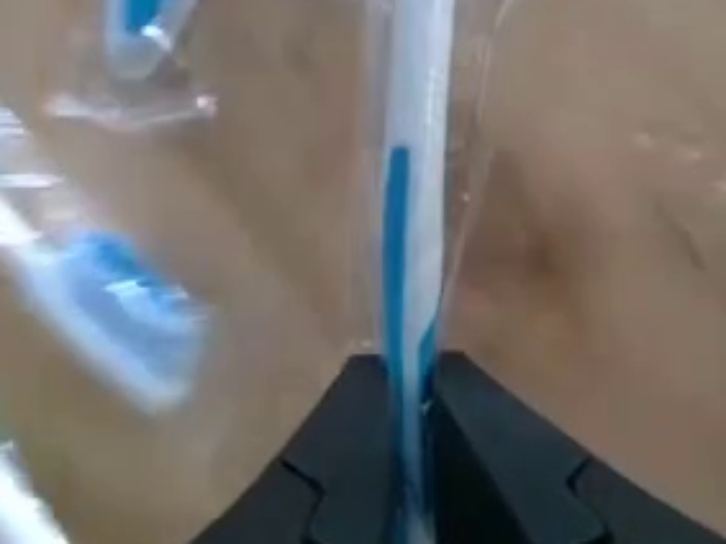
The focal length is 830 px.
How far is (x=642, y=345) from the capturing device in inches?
4.52

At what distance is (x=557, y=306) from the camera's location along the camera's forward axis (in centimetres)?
11.8

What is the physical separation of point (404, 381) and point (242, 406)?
0.042 meters

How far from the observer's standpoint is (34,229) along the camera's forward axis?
0.137m

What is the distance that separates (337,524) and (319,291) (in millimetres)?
66

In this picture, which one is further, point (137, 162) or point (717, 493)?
point (137, 162)

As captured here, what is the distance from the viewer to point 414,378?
0.319ft

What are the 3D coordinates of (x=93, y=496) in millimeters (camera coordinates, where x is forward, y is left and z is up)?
(138, 45, -37)

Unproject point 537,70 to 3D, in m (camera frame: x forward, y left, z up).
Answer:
(0.118, -0.025, 0.029)

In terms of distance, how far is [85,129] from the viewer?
0.452 ft

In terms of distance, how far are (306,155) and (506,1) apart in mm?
37

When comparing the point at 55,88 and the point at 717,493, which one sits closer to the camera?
the point at 717,493

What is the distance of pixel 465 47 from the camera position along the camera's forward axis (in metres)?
0.120

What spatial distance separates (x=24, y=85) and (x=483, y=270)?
8.5 centimetres

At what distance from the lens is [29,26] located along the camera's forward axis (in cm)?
14.1

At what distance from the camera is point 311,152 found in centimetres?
12.7

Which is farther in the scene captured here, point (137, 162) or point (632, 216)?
point (137, 162)

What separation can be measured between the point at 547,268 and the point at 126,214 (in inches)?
2.66

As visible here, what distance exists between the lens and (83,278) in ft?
0.435

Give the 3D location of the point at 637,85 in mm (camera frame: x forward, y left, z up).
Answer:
(114, -38, 26)

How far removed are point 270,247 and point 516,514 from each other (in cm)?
7.2
